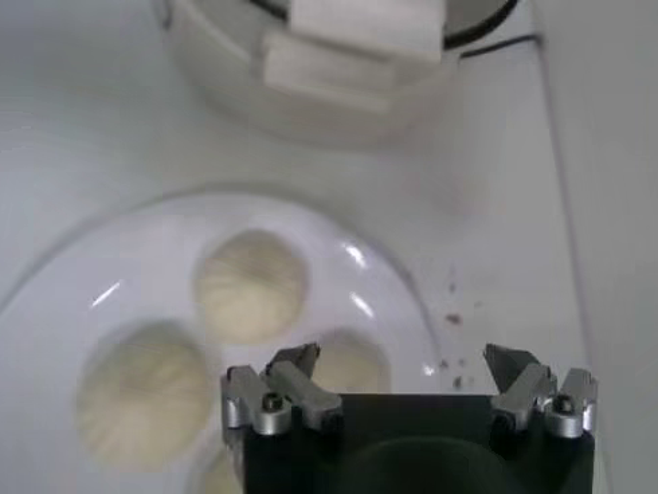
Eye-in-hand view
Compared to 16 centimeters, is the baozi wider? no
